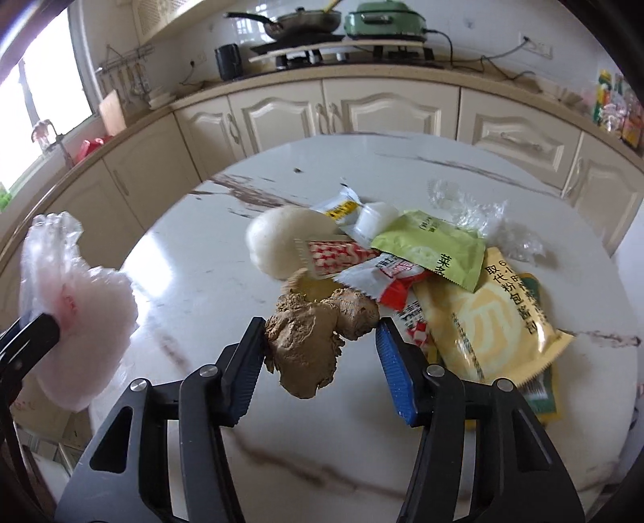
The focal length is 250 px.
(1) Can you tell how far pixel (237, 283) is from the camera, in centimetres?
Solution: 19.2 centimetres.
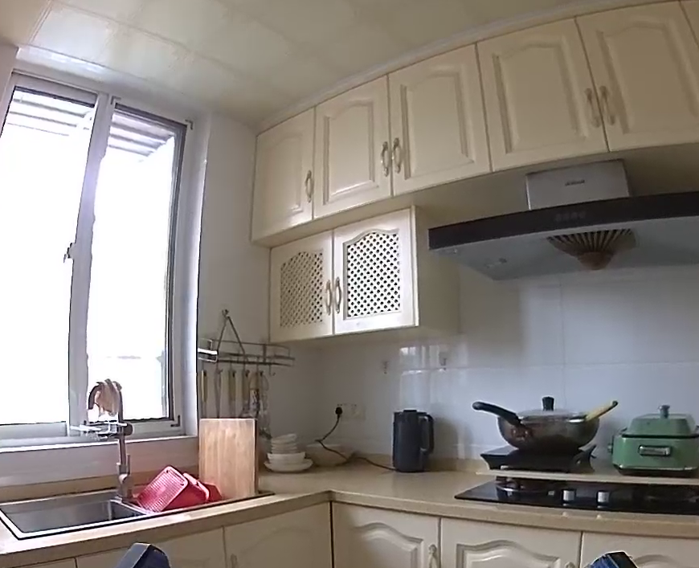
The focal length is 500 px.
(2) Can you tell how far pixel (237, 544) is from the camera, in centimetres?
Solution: 122.5 centimetres.
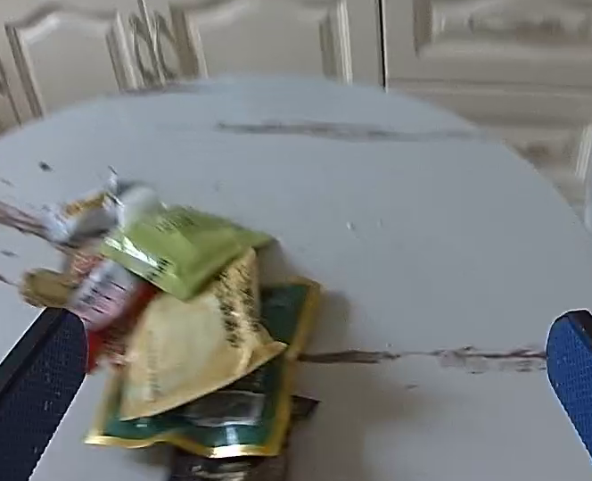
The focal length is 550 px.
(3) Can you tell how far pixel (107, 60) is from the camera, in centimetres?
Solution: 97.9 centimetres.
